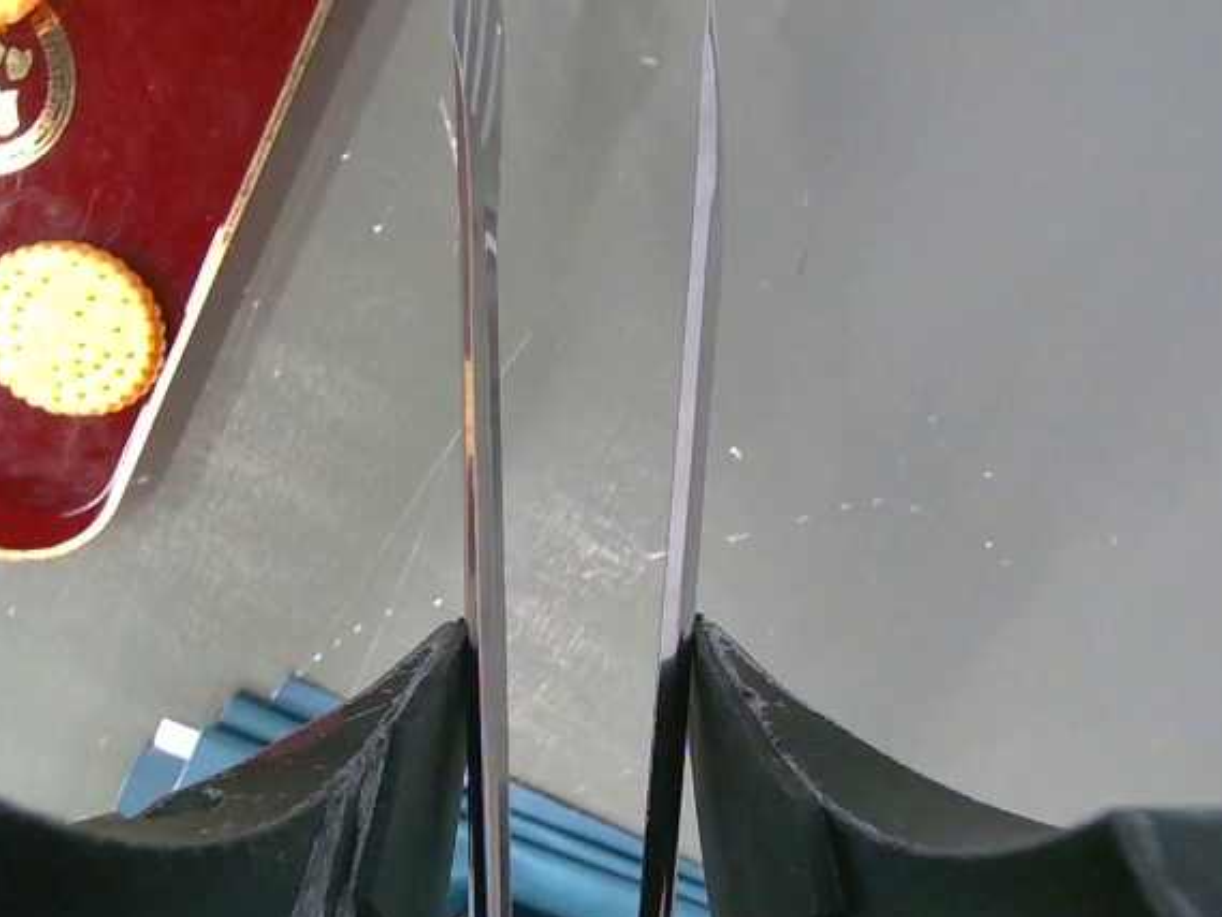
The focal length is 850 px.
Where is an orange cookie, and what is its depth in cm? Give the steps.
Position in the image: (65, 316)
Edge pixels: (67, 243), (67, 415)
Apparent size = 415 - 243 = 172 px
Physical size ≈ 4.7 cm
Distance = focal length × physical size / apparent size = 850 × 4.7 / 172 = 23.2 cm
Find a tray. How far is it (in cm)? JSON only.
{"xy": [112, 127], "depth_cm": 22.8}
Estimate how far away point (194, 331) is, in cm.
24.8
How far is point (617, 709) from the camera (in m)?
0.30
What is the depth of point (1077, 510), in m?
0.30
